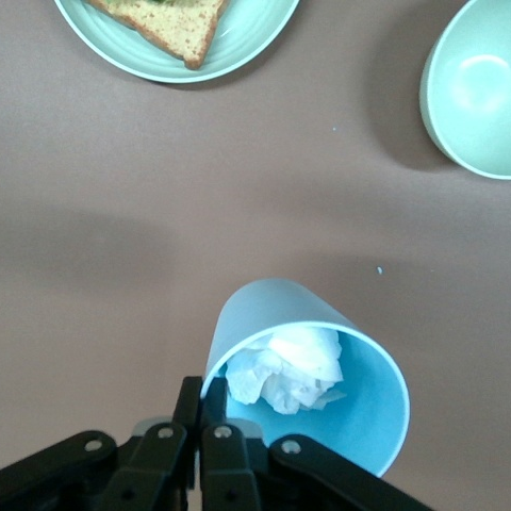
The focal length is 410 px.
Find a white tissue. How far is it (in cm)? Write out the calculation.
Location: (289, 367)
Edges: (227, 370), (341, 370)
Size in the image = 341 - 227 = 114 px
Real size ~ 4.9 cm
Distance from the camera = focal length * real size / size in the image = 410 * 4.9 / 114 = 17.6 cm
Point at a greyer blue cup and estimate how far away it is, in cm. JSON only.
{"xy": [362, 425], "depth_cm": 16.8}
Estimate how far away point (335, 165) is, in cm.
35.5
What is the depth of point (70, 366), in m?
0.410
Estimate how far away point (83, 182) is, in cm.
36.1
